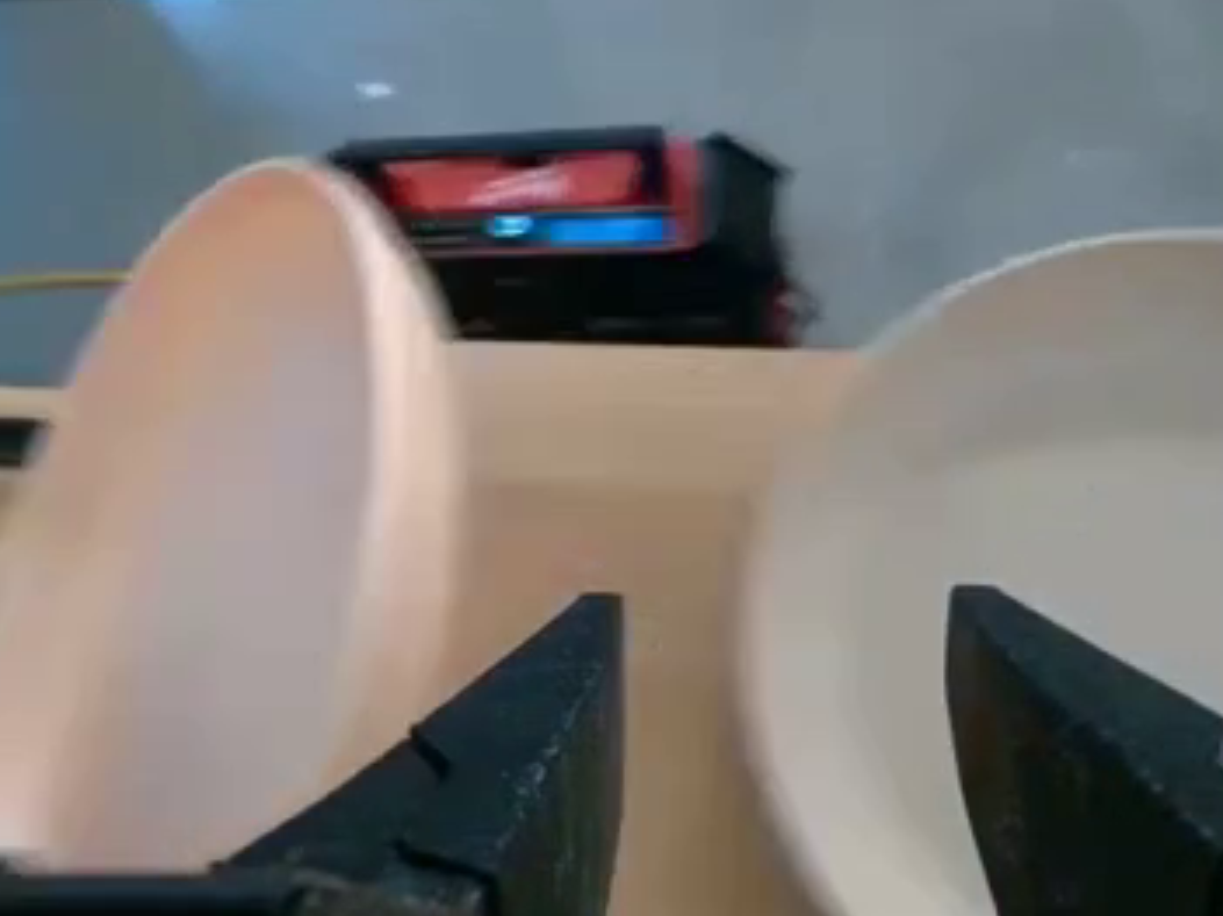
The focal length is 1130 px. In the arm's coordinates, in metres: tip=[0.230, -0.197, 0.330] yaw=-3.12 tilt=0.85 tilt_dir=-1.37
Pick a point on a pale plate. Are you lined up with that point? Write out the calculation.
Pale plate: pixel (1221, 569)
Spot straight below the gripper: (871, 858)
Offset right in the picture ≈ 0.093 m
Offset up in the picture ≈ 0.071 m
Picture right, in the arm's axes = (cos(yaw), sin(yaw)) = (cos(-3.12), sin(-3.12)) = (-1.000, -0.022)
Picture up, in the arm's axes = (-sin(yaw), cos(yaw)) = (0.022, -1.000)
Move = offset right × picture right + offset up × picture up = 0.093 × (-1.000, -0.022) + 0.071 × (0.022, -1.000) = (-0.091, -0.073) m
New position = tip + move = (0.230, -0.197) + (-0.091, -0.073) = (0.139, -0.270) m
Length of the move = √((-0.091)² + (-0.073)²) = 0.117 m
Lined up (within 0.02 m)? 0.117 ≥ 0.02, so no
